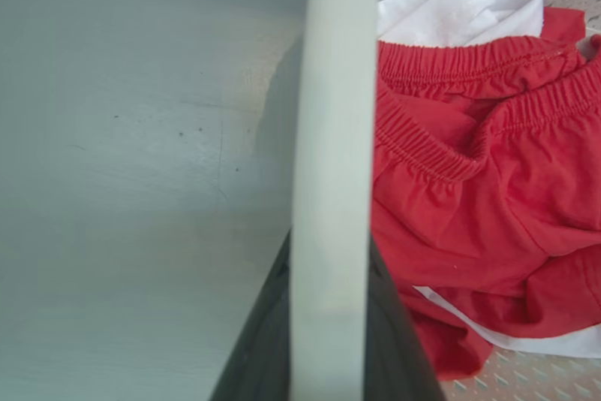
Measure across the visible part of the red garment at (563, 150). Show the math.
True size ≈ 17.7 cm
Edge pixels: (561, 335), (565, 9)
Apparent size = √((565 - 561)² + (335 - 9)²) = 326 px
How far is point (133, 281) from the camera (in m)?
0.20
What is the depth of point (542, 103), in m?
0.16
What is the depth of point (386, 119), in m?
0.15
